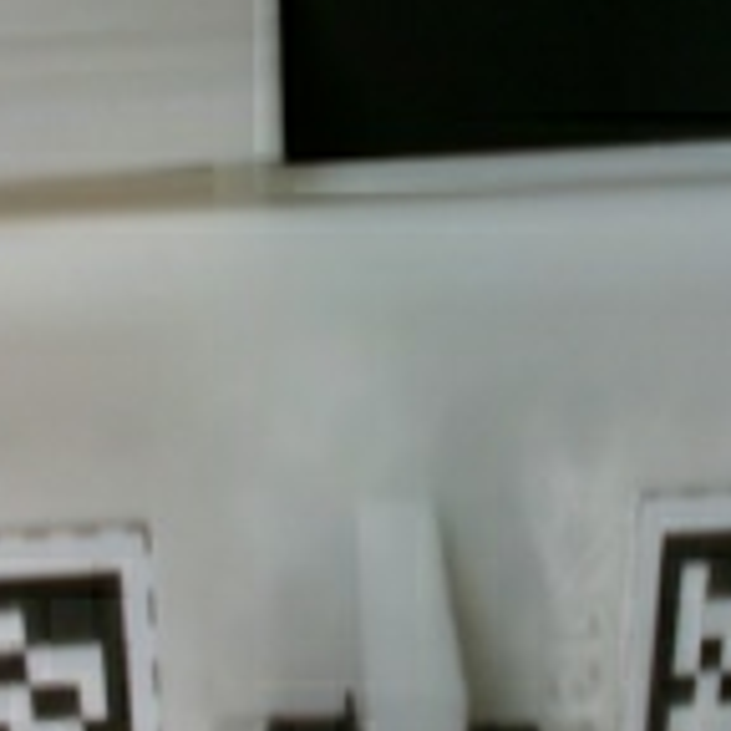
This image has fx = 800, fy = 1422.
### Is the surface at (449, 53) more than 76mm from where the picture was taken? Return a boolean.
true

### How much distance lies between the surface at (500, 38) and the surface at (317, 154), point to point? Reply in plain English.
approx 31mm

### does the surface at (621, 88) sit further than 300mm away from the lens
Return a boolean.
false

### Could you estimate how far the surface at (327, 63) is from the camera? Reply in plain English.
Maybe 126mm.

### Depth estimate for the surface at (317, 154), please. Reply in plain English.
Maybe 129mm.

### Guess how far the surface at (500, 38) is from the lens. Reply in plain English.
Its depth is about 128mm.

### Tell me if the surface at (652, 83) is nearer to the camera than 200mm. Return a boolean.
true

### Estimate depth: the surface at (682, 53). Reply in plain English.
Approximately 132mm.

